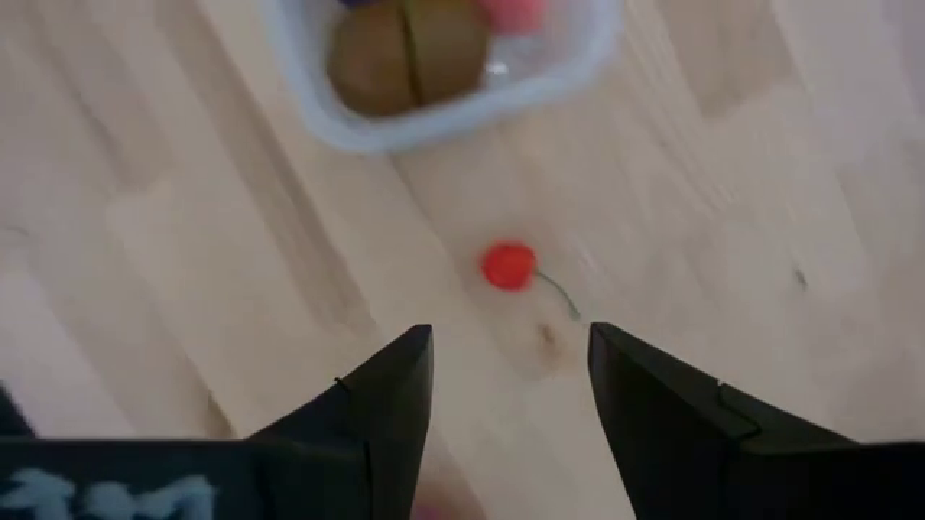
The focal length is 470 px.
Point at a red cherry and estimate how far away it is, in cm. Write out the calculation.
Position in the image: (508, 266)
Opposite edges: (480, 265), (535, 265)
Size in pixels = 535 - 480 = 55 px
Actual size ≈ 2.6 cm
Depth = focal length × actual size / size in pixels = 470 × 2.6 / 55 = 22.2 cm
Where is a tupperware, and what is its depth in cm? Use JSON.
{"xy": [434, 113], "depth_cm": 17.1}
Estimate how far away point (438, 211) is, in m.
0.227
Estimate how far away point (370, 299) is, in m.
0.232
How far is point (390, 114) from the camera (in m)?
0.186
